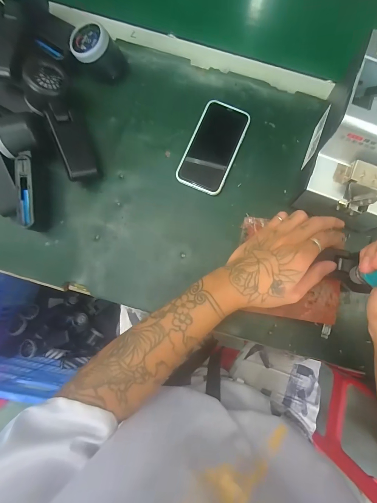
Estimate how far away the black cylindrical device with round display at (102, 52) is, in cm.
40.3
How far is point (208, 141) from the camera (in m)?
0.413
